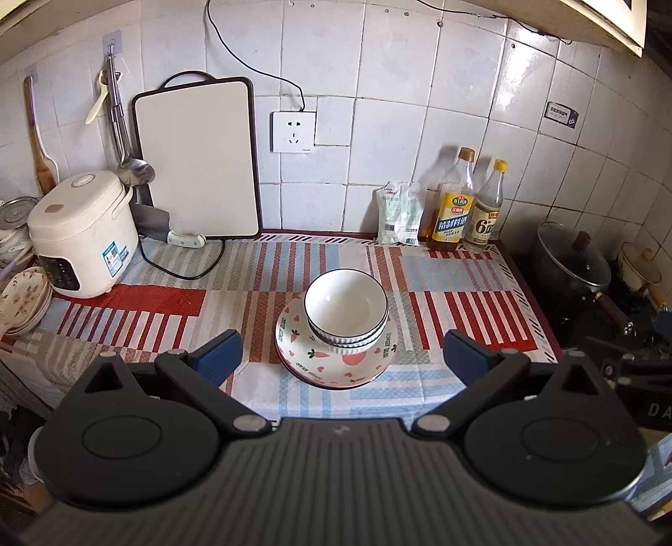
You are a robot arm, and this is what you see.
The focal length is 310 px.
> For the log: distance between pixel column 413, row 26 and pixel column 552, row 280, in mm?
642 millimetres
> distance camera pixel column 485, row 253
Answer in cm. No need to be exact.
77 centimetres
